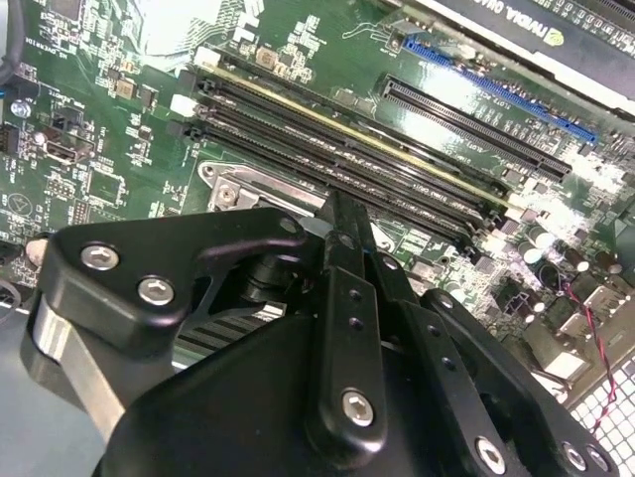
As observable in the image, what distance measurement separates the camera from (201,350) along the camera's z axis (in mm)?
233

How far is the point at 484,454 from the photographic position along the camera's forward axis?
0.07 meters

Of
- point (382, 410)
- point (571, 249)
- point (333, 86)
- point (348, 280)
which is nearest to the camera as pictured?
point (382, 410)

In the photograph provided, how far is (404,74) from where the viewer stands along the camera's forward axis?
166 millimetres

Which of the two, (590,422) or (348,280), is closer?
(348,280)

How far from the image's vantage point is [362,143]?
0.18 m

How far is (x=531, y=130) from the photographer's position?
0.17m

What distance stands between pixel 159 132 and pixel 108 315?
13.7 cm

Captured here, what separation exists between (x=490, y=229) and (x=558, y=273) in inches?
1.66

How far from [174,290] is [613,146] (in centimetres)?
19.7

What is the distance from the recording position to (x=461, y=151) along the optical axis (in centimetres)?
17.9

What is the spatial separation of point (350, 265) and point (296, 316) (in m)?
0.03

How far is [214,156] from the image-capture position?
0.611 ft

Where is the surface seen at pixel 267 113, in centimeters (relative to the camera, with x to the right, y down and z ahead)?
(-2.1, -5.4, 17.2)

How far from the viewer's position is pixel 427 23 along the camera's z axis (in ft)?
0.31

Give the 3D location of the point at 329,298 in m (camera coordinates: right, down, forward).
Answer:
(0.003, 0.014, 0.087)

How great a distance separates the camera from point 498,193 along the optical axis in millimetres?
170

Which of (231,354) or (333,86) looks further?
(333,86)

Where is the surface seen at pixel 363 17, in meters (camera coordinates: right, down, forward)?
(0.019, -0.088, 0.157)

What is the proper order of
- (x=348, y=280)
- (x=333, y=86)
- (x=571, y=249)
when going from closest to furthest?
1. (x=348, y=280)
2. (x=333, y=86)
3. (x=571, y=249)

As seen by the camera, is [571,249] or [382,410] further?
[571,249]

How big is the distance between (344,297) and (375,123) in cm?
11.0
